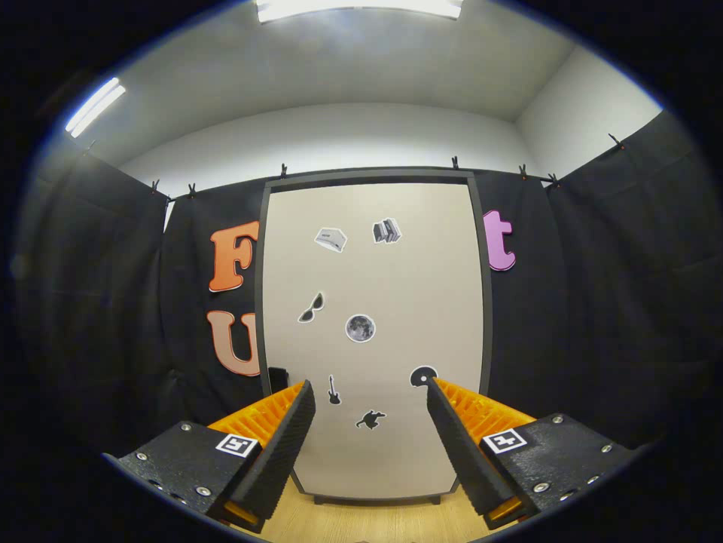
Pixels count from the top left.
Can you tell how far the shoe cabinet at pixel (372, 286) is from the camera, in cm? 34.6 centimetres
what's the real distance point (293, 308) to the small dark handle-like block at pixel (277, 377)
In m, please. 0.123 metres
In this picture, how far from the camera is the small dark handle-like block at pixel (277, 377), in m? 0.321 metres
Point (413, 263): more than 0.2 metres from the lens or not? yes
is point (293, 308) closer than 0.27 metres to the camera no
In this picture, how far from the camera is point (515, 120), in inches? 55.0 inches
